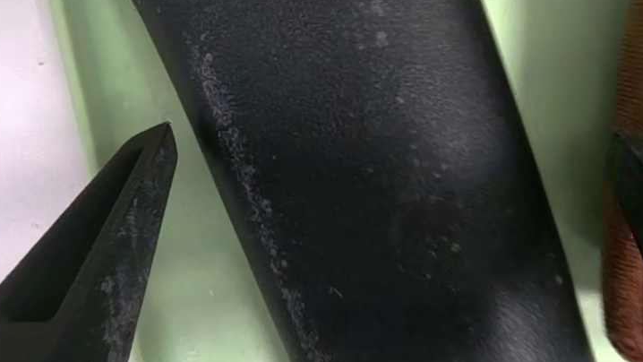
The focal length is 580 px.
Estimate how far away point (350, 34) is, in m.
0.12
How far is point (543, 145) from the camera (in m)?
0.17
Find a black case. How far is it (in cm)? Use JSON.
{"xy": [353, 151], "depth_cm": 12.3}
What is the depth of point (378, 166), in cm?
12.3
